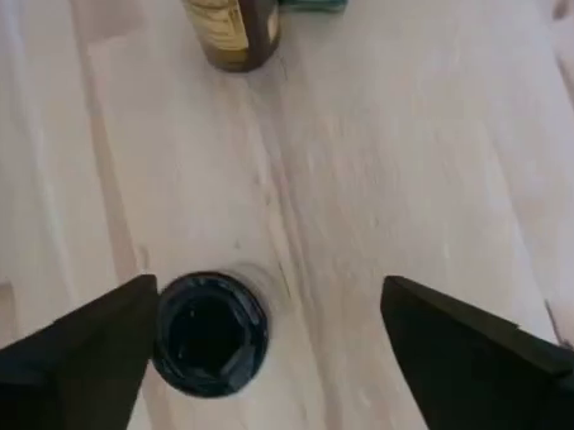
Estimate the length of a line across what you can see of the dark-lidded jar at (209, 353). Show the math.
True size ≈ 4.4 cm
Opposite edges: (205, 398), (218, 272)
Size in the image = √((218 − 205)² + (398 − 272)²) = 127 px
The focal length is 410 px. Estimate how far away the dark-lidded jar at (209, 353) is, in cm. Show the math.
Depth = focal length × true size ÷ size in the image = 410 × 4.4 ÷ 127 = 14.2 cm
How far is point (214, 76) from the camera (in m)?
0.265
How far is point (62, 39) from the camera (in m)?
0.285
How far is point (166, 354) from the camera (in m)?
0.146
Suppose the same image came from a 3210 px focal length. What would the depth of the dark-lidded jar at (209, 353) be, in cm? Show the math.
Depth = focal length × true size ÷ size in the image = 3210 × 4.4 ÷ 127 = 111.2 cm
